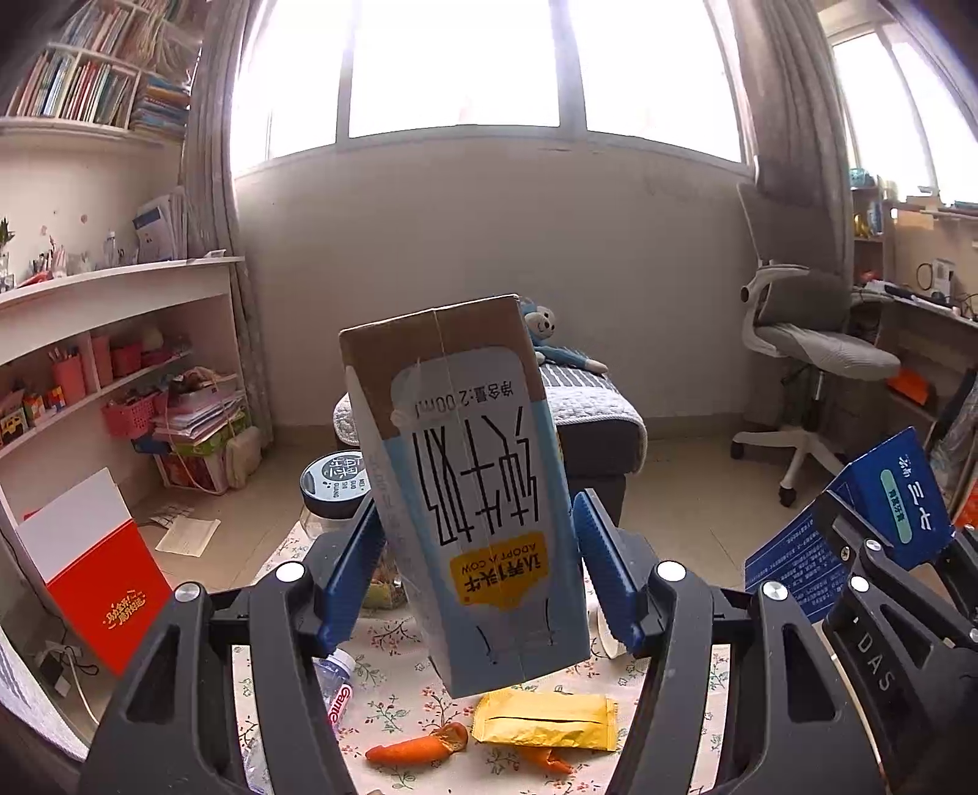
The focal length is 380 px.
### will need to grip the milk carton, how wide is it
~5.1 centimetres.

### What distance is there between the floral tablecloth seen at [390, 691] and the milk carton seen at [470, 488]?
~32.2 centimetres.

